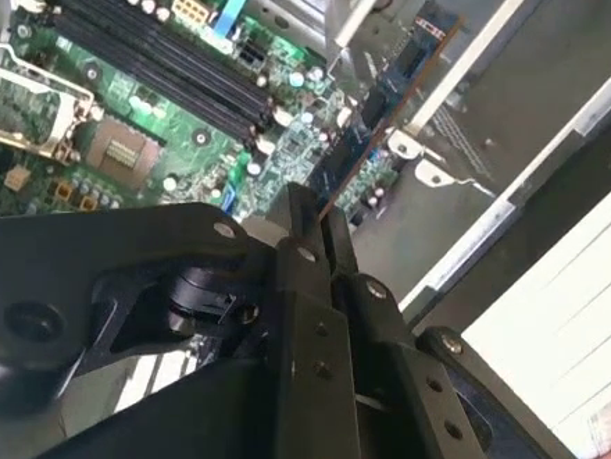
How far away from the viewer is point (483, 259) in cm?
20.8

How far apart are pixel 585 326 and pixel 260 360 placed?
1.451ft

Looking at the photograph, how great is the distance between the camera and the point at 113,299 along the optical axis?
0.289 feet

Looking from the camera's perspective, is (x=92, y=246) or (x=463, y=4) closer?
(x=92, y=246)

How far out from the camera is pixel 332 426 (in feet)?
0.23

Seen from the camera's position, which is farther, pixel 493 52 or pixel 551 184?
pixel 493 52

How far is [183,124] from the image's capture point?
0.35 meters

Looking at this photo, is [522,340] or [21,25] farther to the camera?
[522,340]

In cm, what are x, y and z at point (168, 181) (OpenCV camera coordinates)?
(-9.1, -3.2, 36.2)

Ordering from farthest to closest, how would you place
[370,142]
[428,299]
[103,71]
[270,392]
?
[103,71] > [428,299] > [370,142] > [270,392]

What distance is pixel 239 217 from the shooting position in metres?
0.38

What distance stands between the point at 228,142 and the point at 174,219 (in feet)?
0.84

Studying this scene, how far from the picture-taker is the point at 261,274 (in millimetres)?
113

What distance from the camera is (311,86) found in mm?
333

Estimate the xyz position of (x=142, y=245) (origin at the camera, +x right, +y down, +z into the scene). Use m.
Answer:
(-0.028, 0.003, 0.093)

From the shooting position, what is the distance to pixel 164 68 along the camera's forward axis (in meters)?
0.32

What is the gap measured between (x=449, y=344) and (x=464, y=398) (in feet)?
0.04

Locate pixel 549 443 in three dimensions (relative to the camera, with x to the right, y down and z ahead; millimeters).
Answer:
(42, 37, 94)

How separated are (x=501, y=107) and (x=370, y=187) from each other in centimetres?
10.1

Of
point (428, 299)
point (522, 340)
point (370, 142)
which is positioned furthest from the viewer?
point (522, 340)

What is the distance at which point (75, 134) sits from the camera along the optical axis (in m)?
0.35

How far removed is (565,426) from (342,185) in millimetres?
487

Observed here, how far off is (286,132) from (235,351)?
0.839 ft
